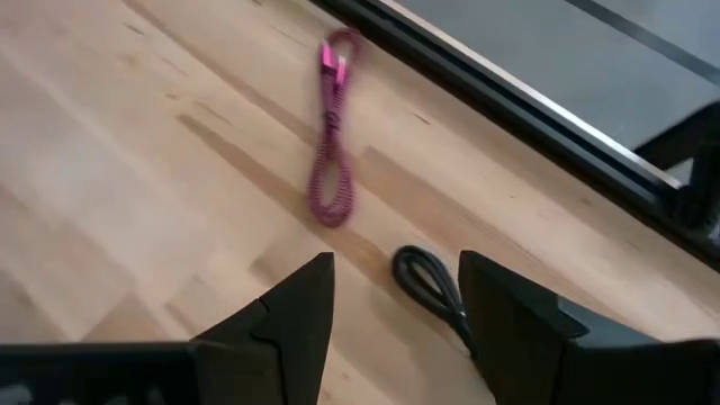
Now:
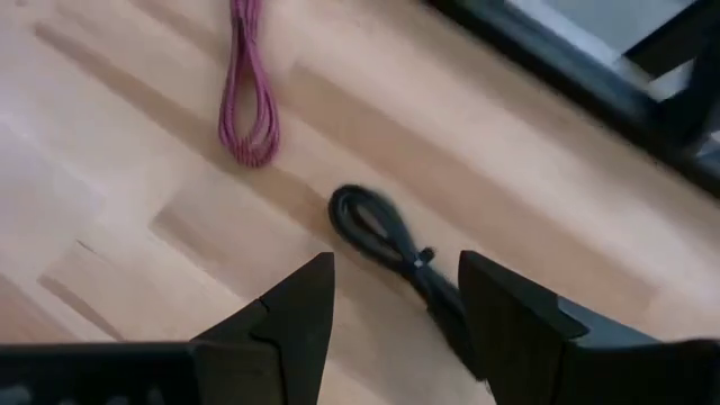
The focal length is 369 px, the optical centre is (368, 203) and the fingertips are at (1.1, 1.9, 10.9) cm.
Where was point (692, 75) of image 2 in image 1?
[694, 174]
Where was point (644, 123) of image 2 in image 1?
[657, 209]
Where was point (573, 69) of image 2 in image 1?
[594, 162]
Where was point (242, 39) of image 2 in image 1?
[329, 127]
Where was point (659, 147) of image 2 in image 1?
[672, 229]
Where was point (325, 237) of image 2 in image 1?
[386, 288]
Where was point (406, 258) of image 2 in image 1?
[455, 310]
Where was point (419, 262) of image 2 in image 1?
[463, 313]
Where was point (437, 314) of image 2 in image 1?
[476, 358]
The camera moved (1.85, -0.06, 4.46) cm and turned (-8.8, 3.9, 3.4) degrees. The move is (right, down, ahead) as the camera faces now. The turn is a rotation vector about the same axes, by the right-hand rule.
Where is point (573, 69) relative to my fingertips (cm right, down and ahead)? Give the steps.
In image 1: (594, 162)
Lens distortion: small
Without the rotation = (594, 162) rotated by (8.8, -3.9, -3.4) degrees = (563, 93)
Parallax in y = 93 - 69 = 24 px
Pixels from centre = 93 - 203 = -110 px
Depth = (focal length * move down - pixels from centre * move ahead) / parallax = (369 * (-0.06) - (-110) * 4.46) / 24 = (-22.14 - (-490.6)) / 24 = 468.46 / 24 = 19.5 cm
Right of the camera = (x - centre x) * depth / focal length = (573 - 368) * 19.5 / 369 = 10.8 cm
Down from the camera = (y - centre y) * depth / focal length = (69 - 203) * 19.5 / 369 = -7.1 cm
From the fingertips = (right, down, depth) - fingertips = (10.8, -7.1, 19.5) - (1.1, 1.9, 10.9) = (9.7, -9.0, 8.6) cm
Would closing now pinch that exact spot? no
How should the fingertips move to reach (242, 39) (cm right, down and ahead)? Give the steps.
In image 1: (329, 127)
Lens distortion: small
Without the rotation = (329, 127) rotated by (8.8, -3.9, -3.4) degrees = (295, 68)
Parallax in x = 295 - 242 = 53 px
Pixels from centre = 295 - 368 = -73 px
Depth = (focal length * move right - pixels from centre * move ahead) / parallax = (369 * 1.85 - (-73) * 4.46) / 53 = (682.65 - (-325.58)) / 53 = 1008.23 / 53 = 19.0 cm
Right of the camera = (x - centre x) * depth / focal length = (242 - 368) * 19.0 / 369 = -6.5 cm
Down from the camera = (y - centre y) * depth / focal length = (39 - 203) * 19.0 / 369 = -8.4 cm
From the fingertips = (right, down, depth) - fingertips = (-6.5, -8.4, 19.0) - (1.1, 1.9, 10.9) = (-7.6, -10.3, 8.1) cm
Would closing now pinch that exact spot? no
